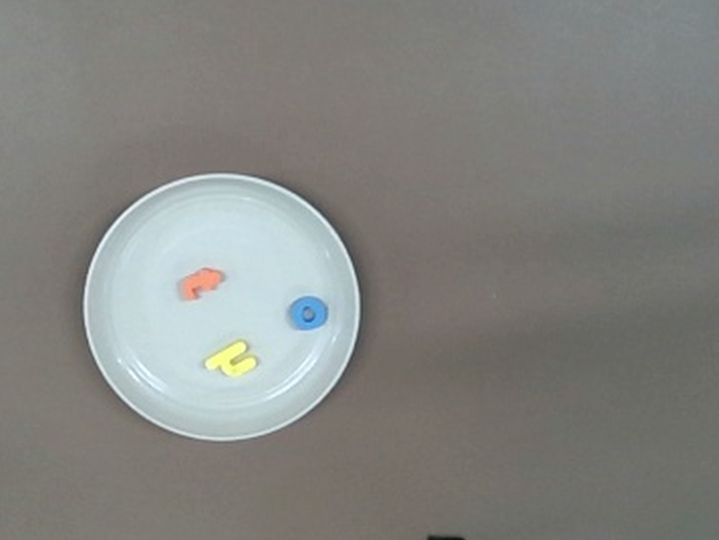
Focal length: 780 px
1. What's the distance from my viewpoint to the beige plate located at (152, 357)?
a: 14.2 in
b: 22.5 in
b: 22.5 in
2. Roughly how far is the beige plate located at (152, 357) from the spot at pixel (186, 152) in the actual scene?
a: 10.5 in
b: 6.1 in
b: 6.1 in
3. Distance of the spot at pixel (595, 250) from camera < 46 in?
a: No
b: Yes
b: Yes
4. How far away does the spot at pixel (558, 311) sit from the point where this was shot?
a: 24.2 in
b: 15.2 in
a: 24.2 in
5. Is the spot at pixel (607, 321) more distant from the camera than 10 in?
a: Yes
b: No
a: Yes
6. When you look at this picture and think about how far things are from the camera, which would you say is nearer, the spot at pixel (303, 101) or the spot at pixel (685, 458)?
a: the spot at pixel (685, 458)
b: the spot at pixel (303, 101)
b: the spot at pixel (303, 101)
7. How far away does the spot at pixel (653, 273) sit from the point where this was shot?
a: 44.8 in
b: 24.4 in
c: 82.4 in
b: 24.4 in
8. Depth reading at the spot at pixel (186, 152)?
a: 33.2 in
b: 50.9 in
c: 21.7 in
c: 21.7 in
